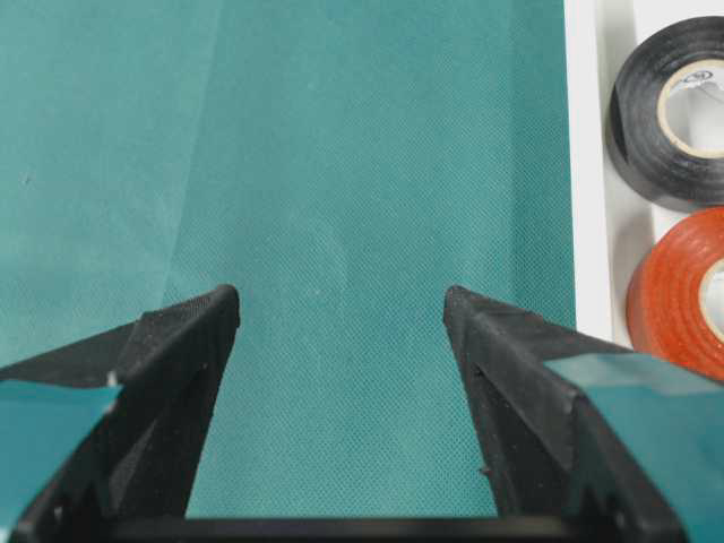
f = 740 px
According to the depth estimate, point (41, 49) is 31 cm from the camera.
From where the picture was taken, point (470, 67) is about 31 cm away.
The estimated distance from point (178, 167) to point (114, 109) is 4 cm.
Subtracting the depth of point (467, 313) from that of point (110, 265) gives 14 cm.
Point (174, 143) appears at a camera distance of 30 cm.
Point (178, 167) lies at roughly 29 cm from the camera.
